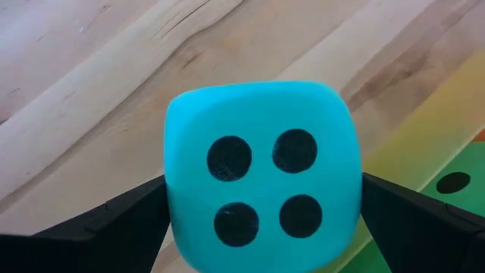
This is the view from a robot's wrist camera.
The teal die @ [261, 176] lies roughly 1.8 centimeters from the fingertips.
